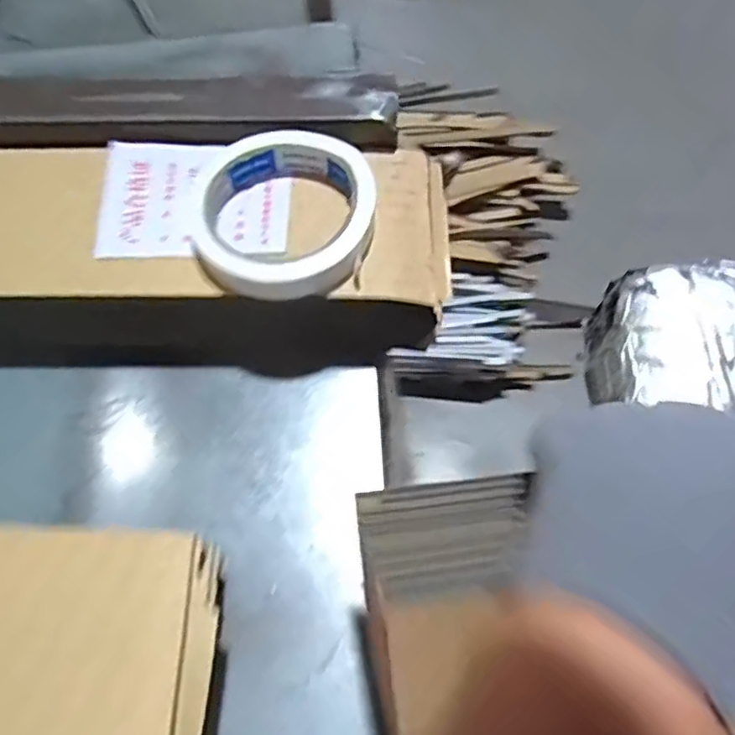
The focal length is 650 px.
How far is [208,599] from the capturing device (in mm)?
302

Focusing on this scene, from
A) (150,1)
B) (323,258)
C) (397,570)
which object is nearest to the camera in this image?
(397,570)

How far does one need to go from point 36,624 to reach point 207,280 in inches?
7.18

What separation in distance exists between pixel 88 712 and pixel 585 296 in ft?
4.456

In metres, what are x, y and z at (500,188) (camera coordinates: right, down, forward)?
(0.277, -0.374, 1.365)

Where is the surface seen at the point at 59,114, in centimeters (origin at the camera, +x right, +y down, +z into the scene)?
(-18.4, -15.1, 39.1)

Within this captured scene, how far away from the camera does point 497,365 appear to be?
3.973ft

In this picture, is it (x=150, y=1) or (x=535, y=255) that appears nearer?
(x=535, y=255)

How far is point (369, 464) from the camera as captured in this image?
15.06 inches

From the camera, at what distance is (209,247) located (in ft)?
1.120

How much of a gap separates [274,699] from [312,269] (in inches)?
8.67

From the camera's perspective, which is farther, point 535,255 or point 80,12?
point 80,12

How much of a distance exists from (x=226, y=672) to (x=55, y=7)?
2085 millimetres

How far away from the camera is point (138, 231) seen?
0.367 m

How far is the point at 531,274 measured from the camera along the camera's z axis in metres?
1.370

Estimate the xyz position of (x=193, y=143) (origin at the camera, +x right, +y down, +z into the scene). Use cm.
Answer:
(-10.4, -13.3, 39.1)

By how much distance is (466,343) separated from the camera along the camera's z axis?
1191 millimetres

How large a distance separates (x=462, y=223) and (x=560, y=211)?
28.3cm

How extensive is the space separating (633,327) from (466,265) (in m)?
0.925

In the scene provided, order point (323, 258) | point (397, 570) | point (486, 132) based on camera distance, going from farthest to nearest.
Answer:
point (486, 132) → point (323, 258) → point (397, 570)

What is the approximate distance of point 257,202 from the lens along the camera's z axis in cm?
37.6

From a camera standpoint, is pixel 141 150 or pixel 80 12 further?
pixel 80 12

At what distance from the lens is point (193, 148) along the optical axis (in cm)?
38.9
